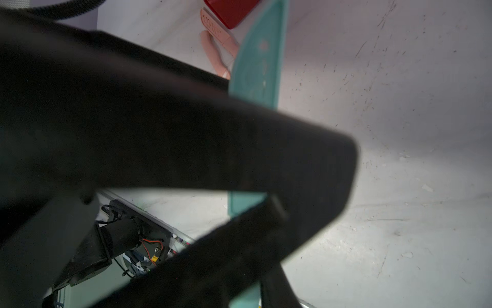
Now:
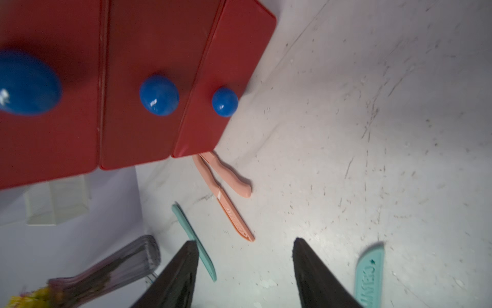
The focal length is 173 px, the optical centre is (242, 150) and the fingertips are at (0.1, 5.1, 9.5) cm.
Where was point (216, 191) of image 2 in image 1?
[221, 70]
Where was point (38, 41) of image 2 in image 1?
out of view
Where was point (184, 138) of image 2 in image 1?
out of view
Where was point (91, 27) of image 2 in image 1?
out of view
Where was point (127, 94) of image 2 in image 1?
out of view
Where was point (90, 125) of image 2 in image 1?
out of view
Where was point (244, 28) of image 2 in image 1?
out of view
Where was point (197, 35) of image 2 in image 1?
out of view
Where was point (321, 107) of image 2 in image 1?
out of view
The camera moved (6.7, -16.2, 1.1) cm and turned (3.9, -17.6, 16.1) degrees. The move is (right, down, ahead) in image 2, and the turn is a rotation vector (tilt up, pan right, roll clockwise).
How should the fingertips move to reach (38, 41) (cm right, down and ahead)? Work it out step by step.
In image 1: out of view, so can't triangulate
Estimated depth ≈ 10.0 cm
Right of the camera ≈ -11.9 cm
Down from the camera ≈ -5.9 cm
Offset = (right, down, depth) − fingertips = (-11.9, -5.9, 10.0) − (0.1, 5.1, 9.5) = (-12.0, -11.0, 0.5) cm
Is that point where the fingertips would close? no
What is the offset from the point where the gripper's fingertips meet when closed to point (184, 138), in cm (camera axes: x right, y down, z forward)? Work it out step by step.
In image 1: out of view, so can't triangulate
Estimated depth ≈ 22.0 cm
Right of the camera = (x − centre x) × depth / focal length = (184 − 242) × 22.0 / 173 = -7.4 cm
Down from the camera = (y − centre y) × depth / focal length = (138 − 150) × 22.0 / 173 = -1.5 cm
Offset = (right, down, depth) − fingertips = (-7.4, -1.5, 22.0) − (0.1, 5.1, 9.5) = (-7.5, -6.6, 12.5) cm
Is that point where the fingertips would close? no
